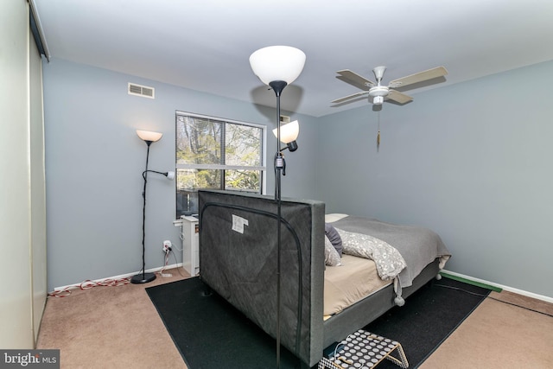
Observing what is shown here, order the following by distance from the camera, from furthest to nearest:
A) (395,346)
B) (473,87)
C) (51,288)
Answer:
1. (473,87)
2. (51,288)
3. (395,346)

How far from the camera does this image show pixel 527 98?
2.80 metres

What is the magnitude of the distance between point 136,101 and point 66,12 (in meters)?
1.23

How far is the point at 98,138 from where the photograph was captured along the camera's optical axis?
9.53ft

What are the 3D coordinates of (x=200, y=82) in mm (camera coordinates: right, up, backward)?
(-975, 1315, -3311)

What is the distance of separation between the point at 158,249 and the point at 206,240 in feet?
3.61

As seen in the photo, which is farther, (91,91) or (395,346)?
(91,91)

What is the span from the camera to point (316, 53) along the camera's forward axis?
2520 millimetres

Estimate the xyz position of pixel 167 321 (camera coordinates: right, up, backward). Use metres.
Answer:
(-0.95, -1.18, -2.23)

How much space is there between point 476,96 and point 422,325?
2752 mm

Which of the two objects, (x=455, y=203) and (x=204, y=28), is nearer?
(x=204, y=28)

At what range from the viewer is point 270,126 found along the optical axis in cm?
446

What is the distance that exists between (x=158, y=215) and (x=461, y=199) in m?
3.91

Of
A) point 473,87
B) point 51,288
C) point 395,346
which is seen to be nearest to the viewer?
point 395,346

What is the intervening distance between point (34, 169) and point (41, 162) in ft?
1.44

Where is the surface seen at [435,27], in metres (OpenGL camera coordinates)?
(1.30, 1.28, -2.09)

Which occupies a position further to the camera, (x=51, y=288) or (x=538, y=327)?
(x=51, y=288)

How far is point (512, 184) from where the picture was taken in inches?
114

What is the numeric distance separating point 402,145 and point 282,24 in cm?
268

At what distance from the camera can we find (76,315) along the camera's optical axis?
7.46ft

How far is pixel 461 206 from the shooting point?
329 centimetres

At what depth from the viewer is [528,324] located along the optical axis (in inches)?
88.7

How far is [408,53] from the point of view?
2.51 metres
